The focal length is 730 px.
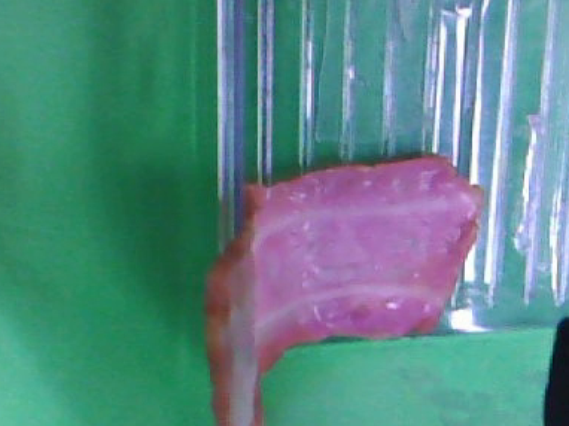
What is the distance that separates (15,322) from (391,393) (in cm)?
9.4

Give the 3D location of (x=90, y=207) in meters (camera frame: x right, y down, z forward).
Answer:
(-0.048, -0.001, 0.178)

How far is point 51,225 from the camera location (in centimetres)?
17.7

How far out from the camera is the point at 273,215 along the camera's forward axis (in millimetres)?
181

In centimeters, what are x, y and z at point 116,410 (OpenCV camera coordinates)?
(-4.4, 5.1, 19.3)

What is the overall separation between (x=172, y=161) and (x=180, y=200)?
1.0 cm

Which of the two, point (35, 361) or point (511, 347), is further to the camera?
point (511, 347)

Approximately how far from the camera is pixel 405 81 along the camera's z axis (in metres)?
0.191

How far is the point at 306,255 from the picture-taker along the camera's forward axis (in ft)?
0.618

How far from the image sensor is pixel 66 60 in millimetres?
169

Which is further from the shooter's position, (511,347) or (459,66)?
(511,347)

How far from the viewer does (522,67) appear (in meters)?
0.198

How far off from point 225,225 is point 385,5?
0.069 metres

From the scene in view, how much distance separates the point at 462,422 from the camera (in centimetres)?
17.3

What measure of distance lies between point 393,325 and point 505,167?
5.3cm

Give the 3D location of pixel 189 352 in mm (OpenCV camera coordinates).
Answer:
(-25, 36, 194)

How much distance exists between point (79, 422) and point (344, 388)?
0.069m

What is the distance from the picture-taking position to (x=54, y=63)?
0.552ft

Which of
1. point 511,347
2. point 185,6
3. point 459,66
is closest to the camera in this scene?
point 185,6

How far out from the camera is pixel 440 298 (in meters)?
0.202

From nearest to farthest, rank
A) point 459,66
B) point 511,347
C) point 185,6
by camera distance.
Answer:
1. point 185,6
2. point 459,66
3. point 511,347
